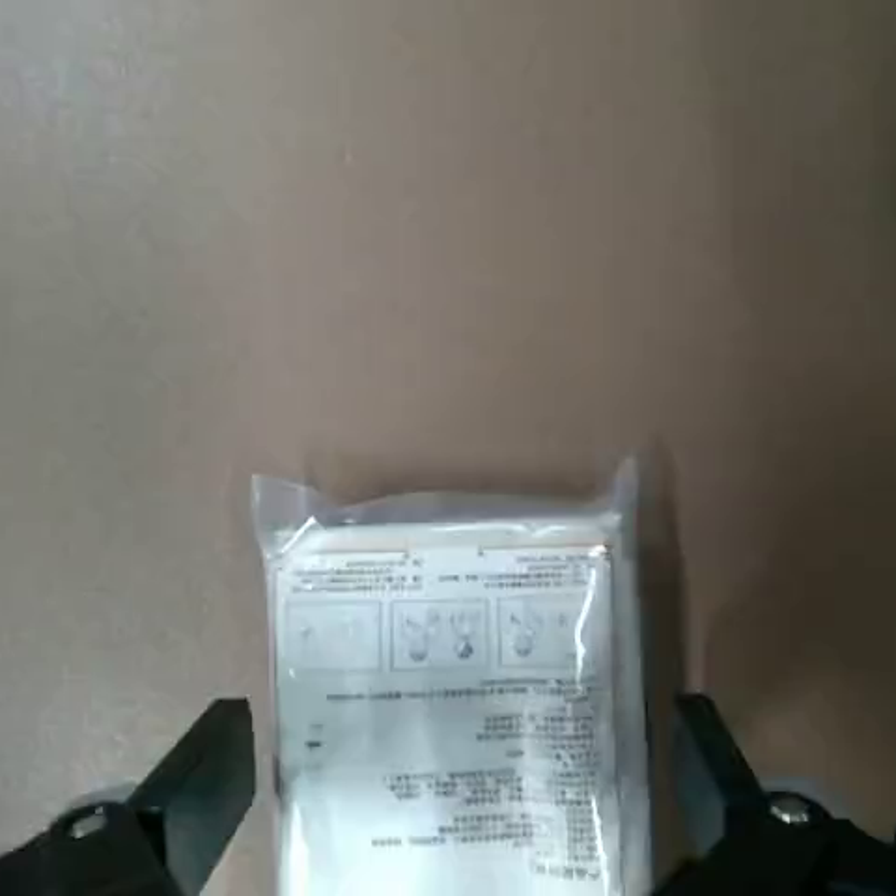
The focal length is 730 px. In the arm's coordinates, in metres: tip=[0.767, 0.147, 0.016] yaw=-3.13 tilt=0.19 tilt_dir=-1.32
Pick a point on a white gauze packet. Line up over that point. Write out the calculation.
White gauze packet: pixel (448, 728)
Where the gripper would land: (468, 704)
Offset right in the picture ≈ -0.002 m
Offset up in the picture ≈ 0.000 m
Picture right, in the arm's axes = (cos(yaw), sin(yaw)) = (cos(-3.13), sin(-3.13)) = (-1.000, -0.012)
Picture up, in the arm's axes = (-sin(yaw), cos(yaw)) = (0.012, -1.000)
Move = offset right × picture right + offset up × picture up = -0.002 × (-1.000, -0.012) + 0.000 × (0.012, -1.000) = (0.002, 0.000) m
Goal = tip + move = (0.767, 0.147) + (0.002, 0.000) = (0.769, 0.147) m
Length of the move = √(0.002² + 0.000²) = 0.002 m
Lined up already (within 0.02 m)? 0.002 < 0.02, so yes
